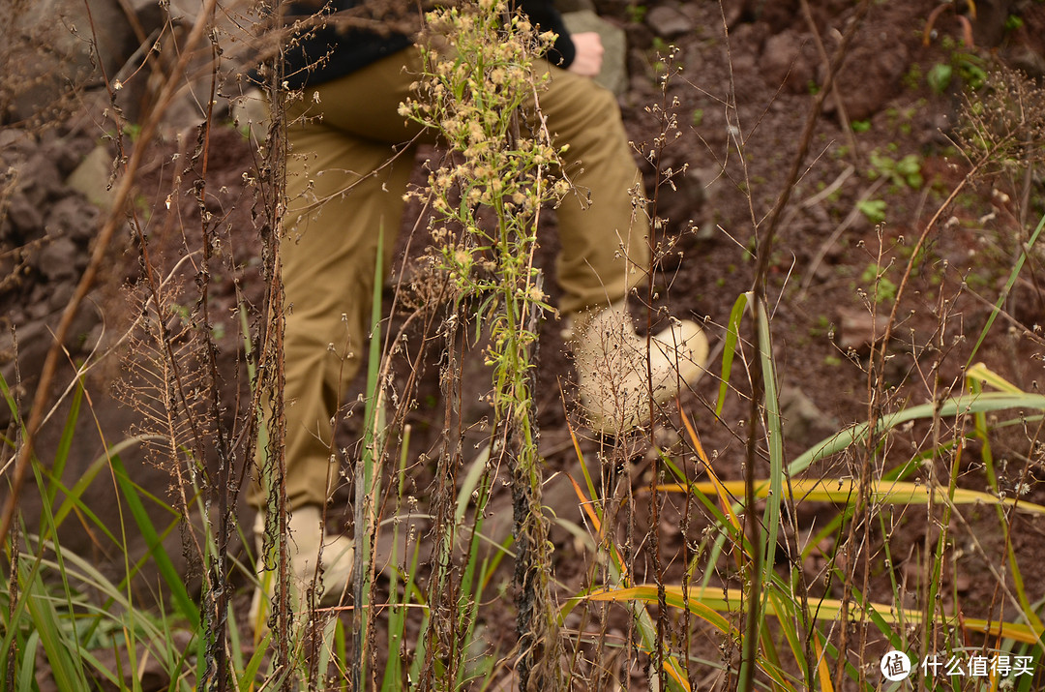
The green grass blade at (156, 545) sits 1.42m from the camera.
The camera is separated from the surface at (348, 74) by 1.99m.
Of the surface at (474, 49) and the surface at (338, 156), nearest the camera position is the surface at (474, 49).
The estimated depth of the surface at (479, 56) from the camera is 1.18m.
